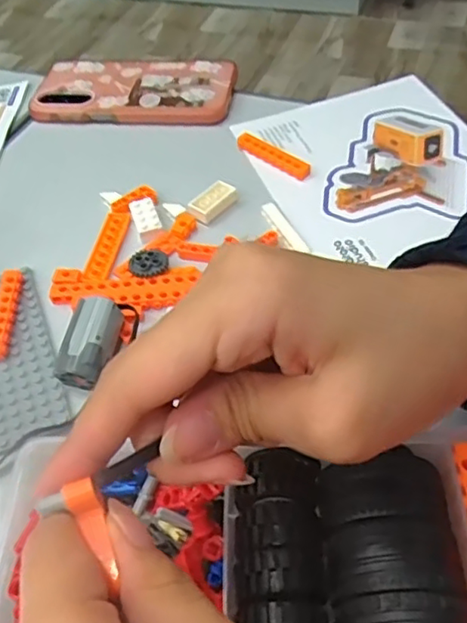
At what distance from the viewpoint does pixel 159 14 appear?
1.830m

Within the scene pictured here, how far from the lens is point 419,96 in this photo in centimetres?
47.5

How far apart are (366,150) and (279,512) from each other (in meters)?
0.313

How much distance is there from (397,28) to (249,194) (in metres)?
1.652

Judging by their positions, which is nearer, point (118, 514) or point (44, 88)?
point (118, 514)

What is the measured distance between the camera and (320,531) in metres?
0.200

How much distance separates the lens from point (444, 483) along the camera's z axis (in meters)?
0.211

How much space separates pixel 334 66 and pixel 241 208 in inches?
55.82

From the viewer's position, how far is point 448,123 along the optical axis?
0.451 m

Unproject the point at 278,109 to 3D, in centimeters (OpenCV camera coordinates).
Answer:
(3.7, -16.6, 49.9)

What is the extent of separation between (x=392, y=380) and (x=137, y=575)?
8.3cm

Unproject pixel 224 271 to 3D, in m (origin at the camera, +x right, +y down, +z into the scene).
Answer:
(-0.003, -0.011, 0.159)

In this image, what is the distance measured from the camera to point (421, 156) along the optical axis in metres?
0.438

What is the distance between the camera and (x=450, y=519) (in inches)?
8.01

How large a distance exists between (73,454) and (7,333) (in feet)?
0.666

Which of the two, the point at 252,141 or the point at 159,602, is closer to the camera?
the point at 159,602

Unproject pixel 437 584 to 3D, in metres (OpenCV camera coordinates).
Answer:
(0.060, 0.080, 0.179)

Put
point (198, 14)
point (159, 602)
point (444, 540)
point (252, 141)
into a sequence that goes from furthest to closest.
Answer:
point (198, 14), point (252, 141), point (444, 540), point (159, 602)

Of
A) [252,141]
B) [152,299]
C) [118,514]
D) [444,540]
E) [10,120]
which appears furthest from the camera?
[10,120]

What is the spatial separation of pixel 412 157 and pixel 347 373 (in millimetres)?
326

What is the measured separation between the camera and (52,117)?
1.617 feet

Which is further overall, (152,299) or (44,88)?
(44,88)

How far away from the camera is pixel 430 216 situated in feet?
1.296
